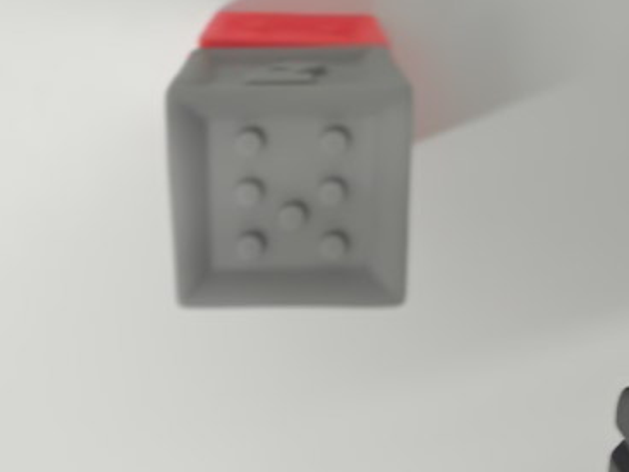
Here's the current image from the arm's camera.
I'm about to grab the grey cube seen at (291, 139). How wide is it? I'd put it at 5.5 cm.
